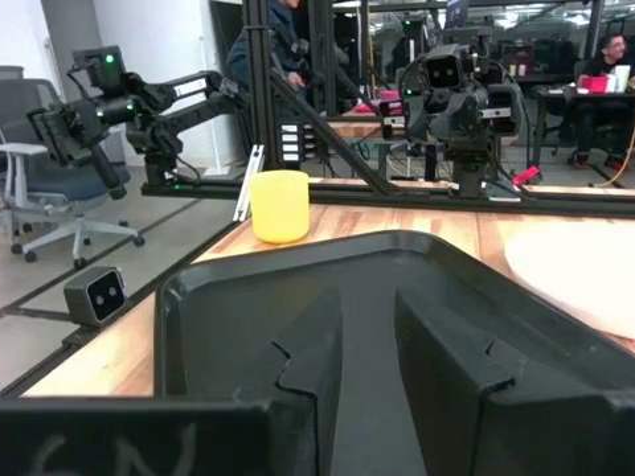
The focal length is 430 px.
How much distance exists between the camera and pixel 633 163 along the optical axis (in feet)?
11.637

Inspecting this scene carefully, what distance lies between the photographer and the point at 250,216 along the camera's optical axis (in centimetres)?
74.6

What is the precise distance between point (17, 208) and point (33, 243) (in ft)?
0.779

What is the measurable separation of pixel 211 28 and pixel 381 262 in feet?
12.498

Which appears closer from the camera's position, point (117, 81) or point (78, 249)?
point (117, 81)

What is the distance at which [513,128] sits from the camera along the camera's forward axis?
527mm

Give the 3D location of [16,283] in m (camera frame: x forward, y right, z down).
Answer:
(2.400, -1.636, 0.249)

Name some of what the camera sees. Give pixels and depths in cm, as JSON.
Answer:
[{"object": "tray", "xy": [352, 265], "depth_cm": 54.3}]

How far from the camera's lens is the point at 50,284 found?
2.359 meters

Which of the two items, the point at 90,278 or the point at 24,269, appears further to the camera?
the point at 24,269

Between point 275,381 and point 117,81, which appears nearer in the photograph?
point 275,381

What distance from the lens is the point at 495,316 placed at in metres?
0.414

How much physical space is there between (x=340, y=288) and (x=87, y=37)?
4.370 meters

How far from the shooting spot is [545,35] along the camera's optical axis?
3.655 metres

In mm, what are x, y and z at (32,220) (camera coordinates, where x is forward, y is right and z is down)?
(2847, -1839, -115)

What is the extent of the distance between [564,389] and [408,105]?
0.579 meters

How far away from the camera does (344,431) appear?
0.295 metres

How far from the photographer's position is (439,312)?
0.287 feet
